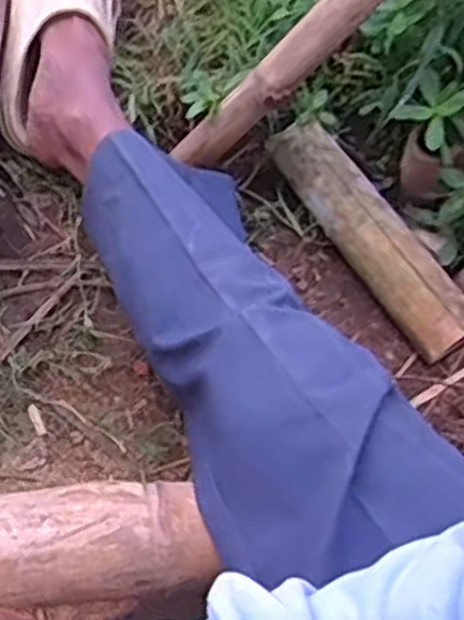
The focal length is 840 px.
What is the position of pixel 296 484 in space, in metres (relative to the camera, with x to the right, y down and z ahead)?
(0.043, 0.119, 0.571)

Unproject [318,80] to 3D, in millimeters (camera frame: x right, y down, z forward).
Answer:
(87, -235, 908)

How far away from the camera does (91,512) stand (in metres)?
0.625

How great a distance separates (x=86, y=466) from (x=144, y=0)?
50.1 cm

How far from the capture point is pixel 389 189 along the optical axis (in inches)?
36.00

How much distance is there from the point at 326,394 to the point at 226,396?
0.277 ft

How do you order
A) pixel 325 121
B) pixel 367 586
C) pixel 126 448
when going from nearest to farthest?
pixel 367 586 < pixel 126 448 < pixel 325 121

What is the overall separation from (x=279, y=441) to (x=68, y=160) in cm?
38.9

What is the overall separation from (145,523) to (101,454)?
6.69 inches

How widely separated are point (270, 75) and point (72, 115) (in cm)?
18.8

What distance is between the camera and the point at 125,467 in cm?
78.4

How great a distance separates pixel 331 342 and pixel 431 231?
303 millimetres

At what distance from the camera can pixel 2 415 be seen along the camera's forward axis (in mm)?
790

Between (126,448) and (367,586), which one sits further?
(126,448)

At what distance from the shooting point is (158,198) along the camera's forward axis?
742mm

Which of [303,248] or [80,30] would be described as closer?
[80,30]

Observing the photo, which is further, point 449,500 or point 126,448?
point 126,448

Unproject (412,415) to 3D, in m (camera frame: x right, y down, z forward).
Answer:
(0.129, 0.078, 0.622)

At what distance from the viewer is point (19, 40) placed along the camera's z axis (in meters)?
0.837

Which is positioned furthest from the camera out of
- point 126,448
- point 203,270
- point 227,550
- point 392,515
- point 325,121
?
point 325,121

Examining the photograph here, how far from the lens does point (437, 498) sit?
1.817ft

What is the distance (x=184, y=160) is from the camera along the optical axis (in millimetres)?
864

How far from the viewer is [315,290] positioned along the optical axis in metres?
0.881
